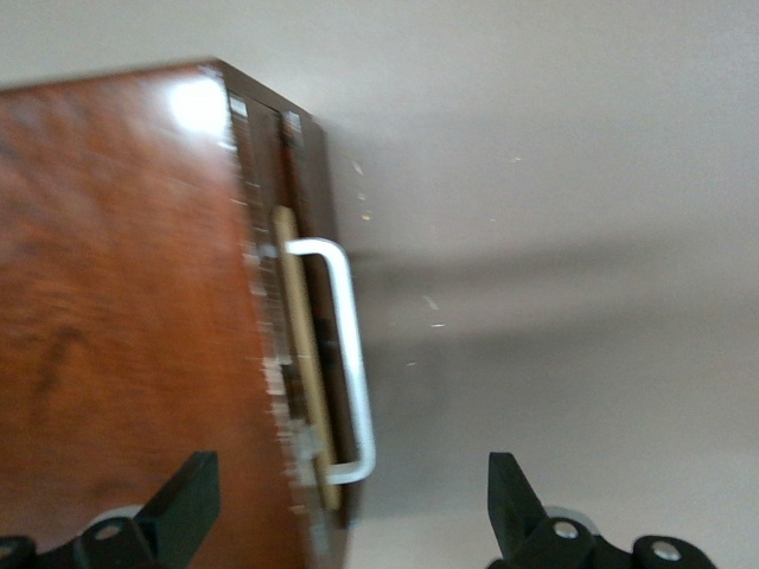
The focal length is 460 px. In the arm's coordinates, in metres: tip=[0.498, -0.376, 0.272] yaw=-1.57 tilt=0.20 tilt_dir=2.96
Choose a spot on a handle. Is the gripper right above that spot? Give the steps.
Handle: pixel (346, 473)
Going straight down, the gripper lands at: (382, 273)
Offset right in the picture: about -0.020 m
Offset up in the picture: about -0.095 m
Picture right, in the arm's axes = (cos(yaw), sin(yaw)) = (cos(-1.57), sin(-1.57)) = (0.001, -1.000)
Picture up, in the arm's axes = (-sin(yaw), cos(yaw)) = (1.000, 0.001)
Move = offset right * picture right + offset up * picture up = -0.020 * (0.001, -1.000) + (-0.095) * (1.000, 0.001) = (-0.095, 0.020) m
Target = tip + move = (0.498, -0.376) + (-0.095, 0.020) = (0.403, -0.356) m
Length of the move = sqrt((-0.095)^2 + 0.020^2) = 0.097 m
Lined up (within 0.02 m)? 0.097 >= 0.02, so no
